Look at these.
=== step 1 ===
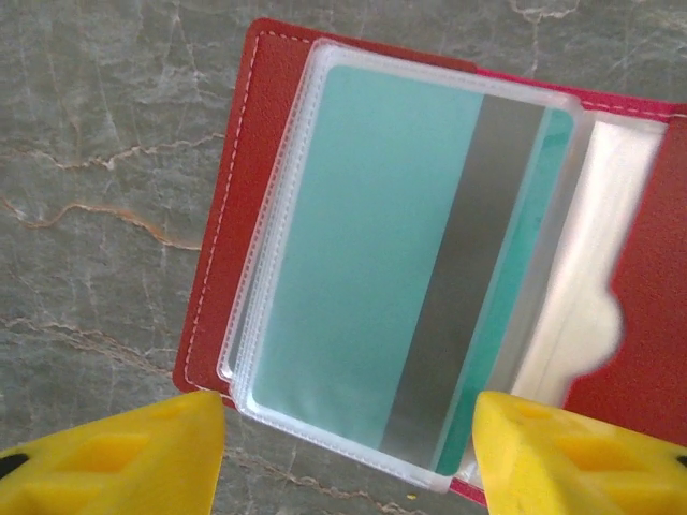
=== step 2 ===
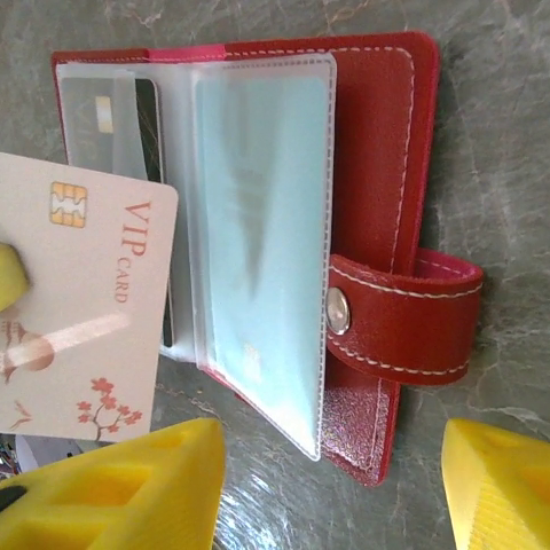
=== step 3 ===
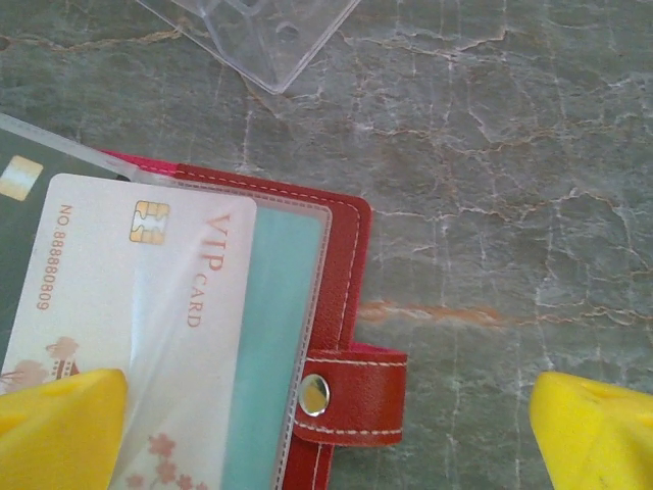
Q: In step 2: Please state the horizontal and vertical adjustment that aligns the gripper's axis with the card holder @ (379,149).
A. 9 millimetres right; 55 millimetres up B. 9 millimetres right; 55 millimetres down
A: A. 9 millimetres right; 55 millimetres up
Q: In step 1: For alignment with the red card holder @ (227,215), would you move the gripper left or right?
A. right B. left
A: B. left
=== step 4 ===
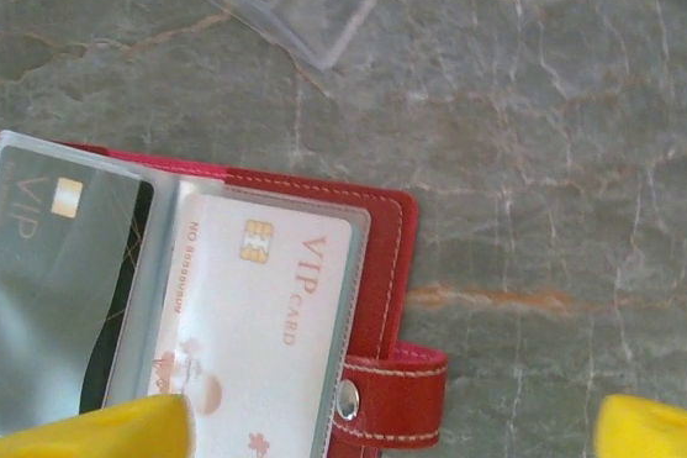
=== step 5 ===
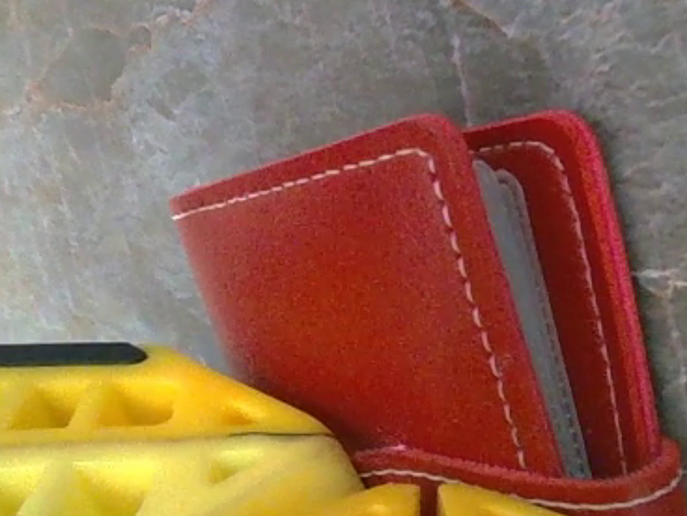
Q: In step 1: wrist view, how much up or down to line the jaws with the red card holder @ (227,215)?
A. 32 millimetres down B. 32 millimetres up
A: B. 32 millimetres up
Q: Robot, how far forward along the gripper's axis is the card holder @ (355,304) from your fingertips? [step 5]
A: 12 millimetres.
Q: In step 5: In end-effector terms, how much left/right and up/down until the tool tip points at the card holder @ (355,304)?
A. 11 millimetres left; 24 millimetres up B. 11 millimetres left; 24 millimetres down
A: A. 11 millimetres left; 24 millimetres up
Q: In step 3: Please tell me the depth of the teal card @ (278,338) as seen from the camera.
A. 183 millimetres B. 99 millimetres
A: B. 99 millimetres
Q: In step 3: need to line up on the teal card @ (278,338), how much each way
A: 13 millimetres left; 8 millimetres up.
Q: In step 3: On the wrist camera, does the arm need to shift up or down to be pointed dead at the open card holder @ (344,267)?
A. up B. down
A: A. up
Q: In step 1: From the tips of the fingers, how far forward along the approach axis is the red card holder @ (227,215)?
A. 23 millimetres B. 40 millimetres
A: B. 40 millimetres
